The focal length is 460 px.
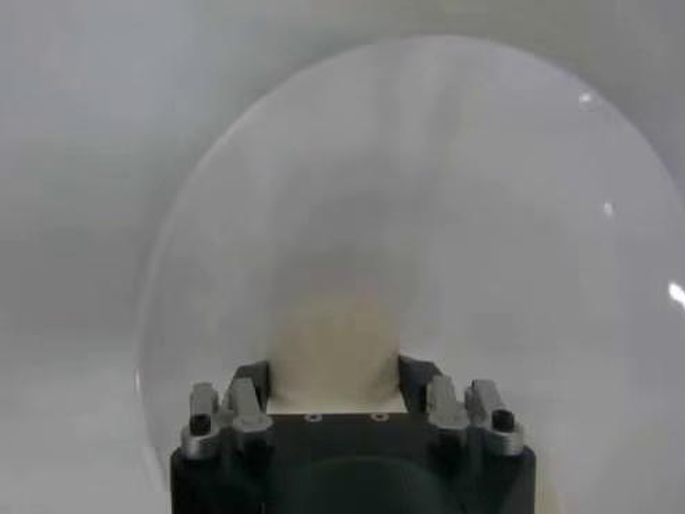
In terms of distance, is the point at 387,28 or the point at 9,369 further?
the point at 387,28

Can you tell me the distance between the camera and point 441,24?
26.0 centimetres

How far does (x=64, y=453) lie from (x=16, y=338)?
63 millimetres

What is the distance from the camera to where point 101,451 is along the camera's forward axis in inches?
8.82

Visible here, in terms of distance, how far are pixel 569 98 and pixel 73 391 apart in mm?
300

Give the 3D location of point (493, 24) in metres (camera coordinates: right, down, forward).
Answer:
(0.085, -0.131, 0.267)

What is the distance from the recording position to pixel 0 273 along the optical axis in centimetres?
21.2

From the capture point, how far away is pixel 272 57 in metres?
0.24

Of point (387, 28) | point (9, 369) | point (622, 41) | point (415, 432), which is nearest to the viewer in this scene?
point (415, 432)

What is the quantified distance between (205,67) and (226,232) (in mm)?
86

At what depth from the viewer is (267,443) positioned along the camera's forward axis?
14.7 cm

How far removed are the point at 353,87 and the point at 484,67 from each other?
0.07 metres

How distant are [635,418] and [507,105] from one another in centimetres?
20.3

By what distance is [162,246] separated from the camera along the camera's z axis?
21.1cm

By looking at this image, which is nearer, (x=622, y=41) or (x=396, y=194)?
(x=396, y=194)

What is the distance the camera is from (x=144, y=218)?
0.23 meters

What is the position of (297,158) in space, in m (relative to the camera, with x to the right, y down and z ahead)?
(-0.023, -0.049, 0.230)

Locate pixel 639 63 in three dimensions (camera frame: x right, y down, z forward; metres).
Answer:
(0.178, -0.116, 0.288)

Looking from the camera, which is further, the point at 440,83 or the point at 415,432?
the point at 440,83

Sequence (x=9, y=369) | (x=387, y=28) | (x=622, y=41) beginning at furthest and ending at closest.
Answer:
(x=622, y=41) > (x=387, y=28) > (x=9, y=369)

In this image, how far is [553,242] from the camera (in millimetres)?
270

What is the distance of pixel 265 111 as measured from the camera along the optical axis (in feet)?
0.72

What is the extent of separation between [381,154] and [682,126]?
199mm
